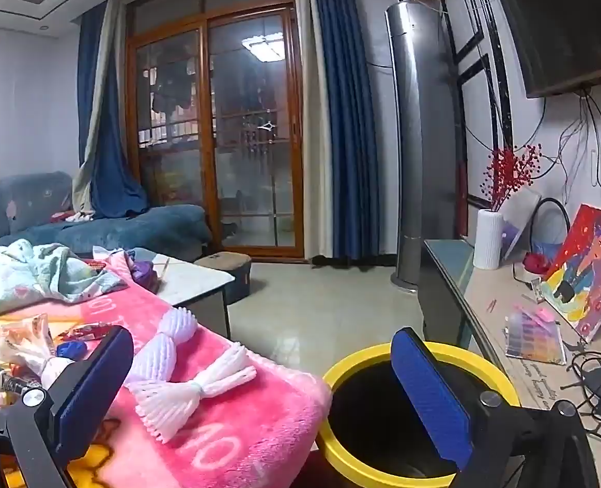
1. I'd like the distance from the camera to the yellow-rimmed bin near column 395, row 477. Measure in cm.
23.5 centimetres.
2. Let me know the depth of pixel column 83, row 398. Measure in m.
0.066 metres.
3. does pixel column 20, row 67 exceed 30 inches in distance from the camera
Yes.
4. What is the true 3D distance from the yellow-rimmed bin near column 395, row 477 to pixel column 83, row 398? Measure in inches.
11.6 inches.
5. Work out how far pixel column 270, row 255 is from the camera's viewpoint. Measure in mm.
2589 millimetres.
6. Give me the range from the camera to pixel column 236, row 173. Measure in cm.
263.5 centimetres.
